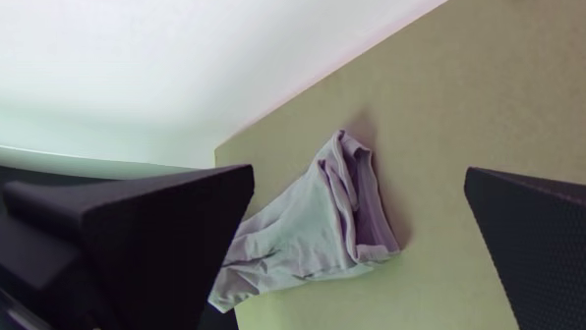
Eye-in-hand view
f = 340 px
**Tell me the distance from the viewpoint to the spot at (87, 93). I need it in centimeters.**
58.0 centimeters

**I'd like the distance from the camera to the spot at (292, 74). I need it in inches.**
21.5 inches

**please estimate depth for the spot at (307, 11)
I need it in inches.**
15.2 inches

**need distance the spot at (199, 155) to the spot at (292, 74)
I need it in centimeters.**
63.3 centimeters

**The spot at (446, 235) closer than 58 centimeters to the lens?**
yes

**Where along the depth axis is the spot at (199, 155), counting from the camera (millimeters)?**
1086 millimeters

